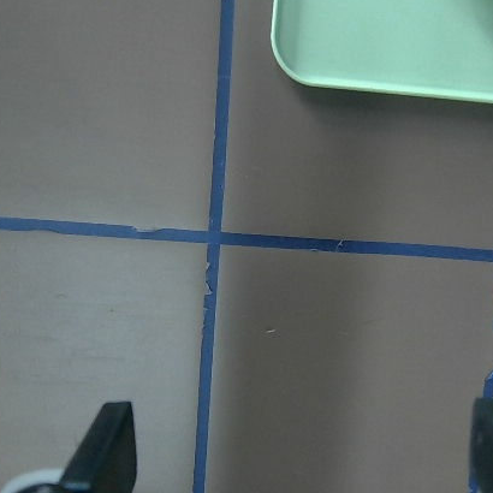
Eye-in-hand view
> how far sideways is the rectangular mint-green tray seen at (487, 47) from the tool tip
15.0 centimetres to the right
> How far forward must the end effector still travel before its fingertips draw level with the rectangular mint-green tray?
about 29.8 centimetres
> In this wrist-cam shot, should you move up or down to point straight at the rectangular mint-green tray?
up
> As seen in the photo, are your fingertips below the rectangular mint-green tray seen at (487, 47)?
yes
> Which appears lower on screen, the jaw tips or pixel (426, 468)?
pixel (426, 468)
